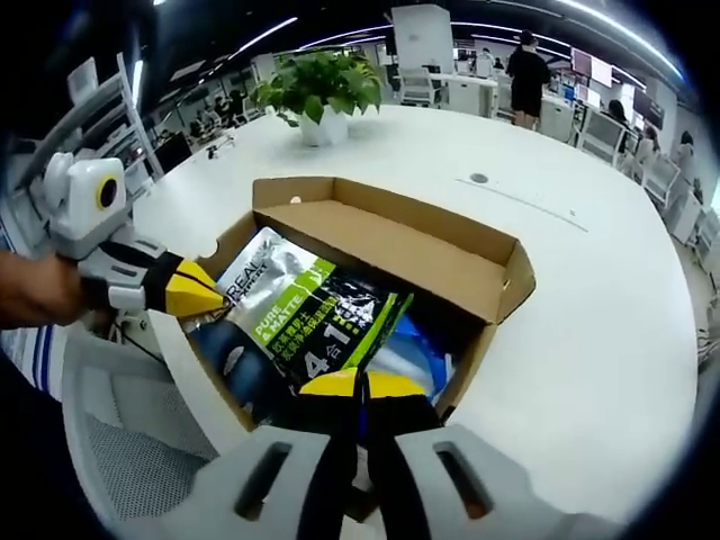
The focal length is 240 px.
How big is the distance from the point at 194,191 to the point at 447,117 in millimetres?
958

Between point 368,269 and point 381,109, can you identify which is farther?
point 381,109

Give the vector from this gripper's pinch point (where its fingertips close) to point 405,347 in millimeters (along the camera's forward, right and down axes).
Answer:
(45, 23, 7)

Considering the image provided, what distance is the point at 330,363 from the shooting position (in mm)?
131

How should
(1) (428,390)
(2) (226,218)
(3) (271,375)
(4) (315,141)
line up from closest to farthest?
(3) (271,375), (1) (428,390), (2) (226,218), (4) (315,141)

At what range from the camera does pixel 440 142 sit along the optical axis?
1.822 ft

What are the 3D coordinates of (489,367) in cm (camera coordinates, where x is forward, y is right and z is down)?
(19.5, 12.8, 10.0)

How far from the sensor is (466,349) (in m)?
0.159

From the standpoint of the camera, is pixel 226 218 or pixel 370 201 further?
pixel 226 218

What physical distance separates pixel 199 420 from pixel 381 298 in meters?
0.262

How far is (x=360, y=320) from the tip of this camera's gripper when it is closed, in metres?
0.029

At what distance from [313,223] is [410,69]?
3374 millimetres

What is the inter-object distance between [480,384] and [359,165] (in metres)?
0.480

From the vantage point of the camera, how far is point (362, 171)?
48.3 cm

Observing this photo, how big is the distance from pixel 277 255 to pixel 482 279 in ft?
0.613

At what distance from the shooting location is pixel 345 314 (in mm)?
145

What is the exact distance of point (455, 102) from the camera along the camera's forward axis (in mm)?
2284

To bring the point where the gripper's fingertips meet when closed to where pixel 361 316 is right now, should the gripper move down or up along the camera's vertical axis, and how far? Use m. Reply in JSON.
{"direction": "up", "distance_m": 0.024}

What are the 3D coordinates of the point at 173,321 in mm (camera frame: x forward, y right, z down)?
(289, -303, 89)

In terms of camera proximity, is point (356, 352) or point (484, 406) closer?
point (356, 352)

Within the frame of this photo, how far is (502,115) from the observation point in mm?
2085

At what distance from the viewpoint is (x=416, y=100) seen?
2607 mm

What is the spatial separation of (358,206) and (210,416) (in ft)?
1.178

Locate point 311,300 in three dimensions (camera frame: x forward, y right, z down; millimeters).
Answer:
(153, -33, 23)

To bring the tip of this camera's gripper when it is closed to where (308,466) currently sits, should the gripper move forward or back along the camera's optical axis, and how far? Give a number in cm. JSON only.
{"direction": "back", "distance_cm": 8.4}

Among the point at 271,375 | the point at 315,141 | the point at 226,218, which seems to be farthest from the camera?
the point at 315,141

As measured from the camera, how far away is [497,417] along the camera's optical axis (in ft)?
0.523
